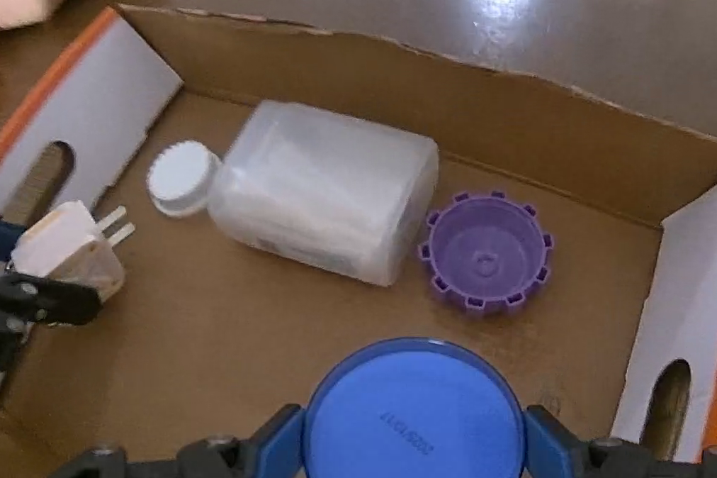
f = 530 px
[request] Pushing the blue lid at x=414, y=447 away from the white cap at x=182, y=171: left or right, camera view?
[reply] right
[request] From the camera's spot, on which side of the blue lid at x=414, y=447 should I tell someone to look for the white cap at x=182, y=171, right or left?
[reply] left
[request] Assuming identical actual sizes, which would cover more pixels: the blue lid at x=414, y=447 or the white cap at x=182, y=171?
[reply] the blue lid
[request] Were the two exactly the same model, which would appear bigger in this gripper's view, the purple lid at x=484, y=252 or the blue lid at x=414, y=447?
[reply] the blue lid
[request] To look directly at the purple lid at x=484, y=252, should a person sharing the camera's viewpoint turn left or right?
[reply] right
